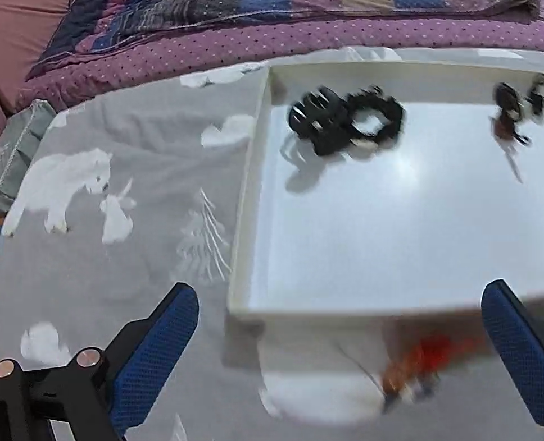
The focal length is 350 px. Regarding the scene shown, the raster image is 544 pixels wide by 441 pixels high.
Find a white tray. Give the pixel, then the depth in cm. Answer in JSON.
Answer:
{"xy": [248, 191], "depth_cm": 24.7}

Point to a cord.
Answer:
(512, 106)

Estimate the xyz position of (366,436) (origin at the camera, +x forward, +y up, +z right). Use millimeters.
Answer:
(176, -133, 50)

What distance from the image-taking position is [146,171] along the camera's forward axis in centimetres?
31.5

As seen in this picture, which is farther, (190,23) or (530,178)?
(190,23)

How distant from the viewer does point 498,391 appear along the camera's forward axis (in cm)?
16.8

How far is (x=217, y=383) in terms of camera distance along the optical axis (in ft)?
0.687

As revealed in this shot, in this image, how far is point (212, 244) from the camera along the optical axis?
263 millimetres

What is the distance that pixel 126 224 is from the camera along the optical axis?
0.943 feet

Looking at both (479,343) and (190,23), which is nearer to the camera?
(479,343)

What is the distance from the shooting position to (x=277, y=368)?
208 mm

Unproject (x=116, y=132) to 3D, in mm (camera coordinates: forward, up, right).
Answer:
(355, 93, -179)

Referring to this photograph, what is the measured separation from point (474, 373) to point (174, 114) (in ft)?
1.159

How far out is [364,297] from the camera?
0.221 metres

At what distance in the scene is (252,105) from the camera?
333 mm

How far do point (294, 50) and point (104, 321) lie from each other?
0.875 m

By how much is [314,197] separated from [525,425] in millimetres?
229

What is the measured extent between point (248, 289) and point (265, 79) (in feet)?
0.623

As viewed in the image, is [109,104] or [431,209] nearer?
[431,209]
